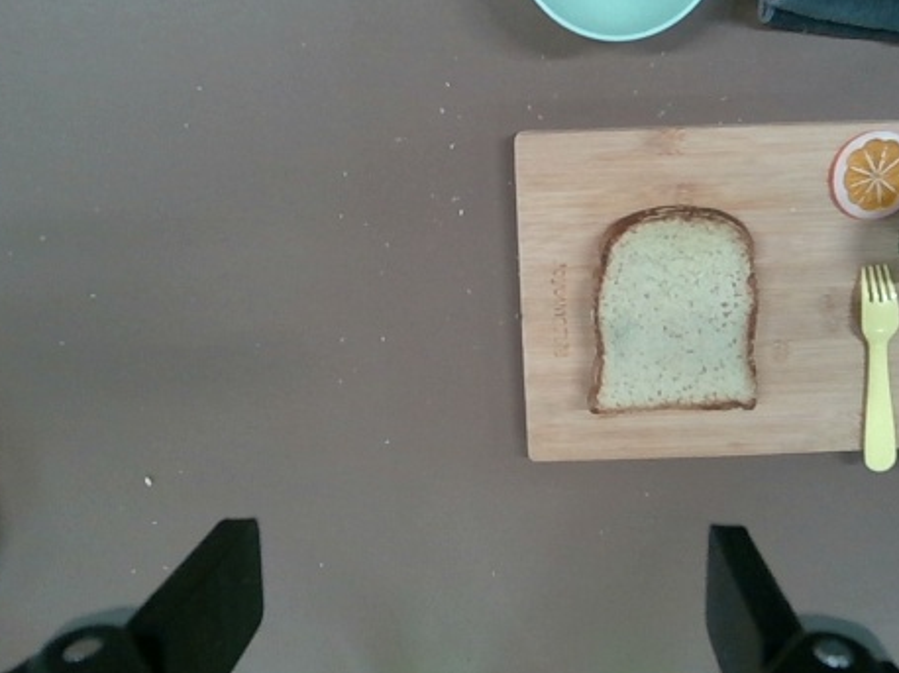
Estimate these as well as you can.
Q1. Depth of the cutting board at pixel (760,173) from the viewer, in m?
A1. 0.494 m

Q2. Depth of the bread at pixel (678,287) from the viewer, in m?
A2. 0.506 m

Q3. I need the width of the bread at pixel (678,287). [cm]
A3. 11.1 cm

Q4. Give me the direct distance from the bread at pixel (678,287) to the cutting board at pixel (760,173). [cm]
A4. 9.1 cm

